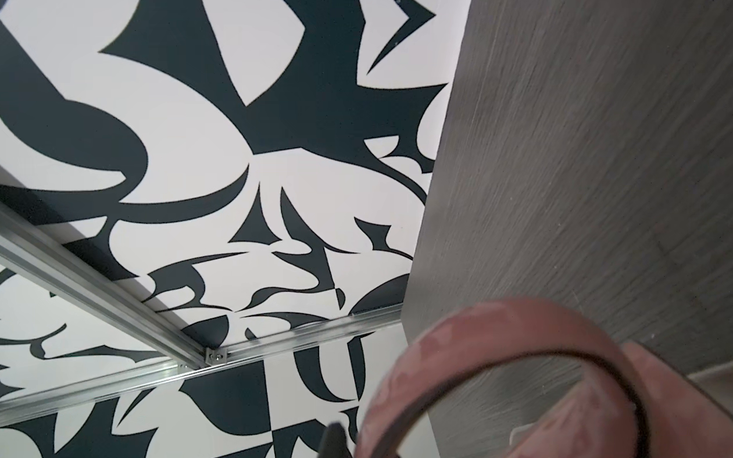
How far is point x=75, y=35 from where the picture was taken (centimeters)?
27.1

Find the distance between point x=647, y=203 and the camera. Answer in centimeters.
14.4

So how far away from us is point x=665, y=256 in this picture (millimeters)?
139

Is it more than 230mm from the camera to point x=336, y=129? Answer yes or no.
yes

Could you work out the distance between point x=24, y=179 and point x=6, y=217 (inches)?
1.4

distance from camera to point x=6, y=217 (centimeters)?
35.8

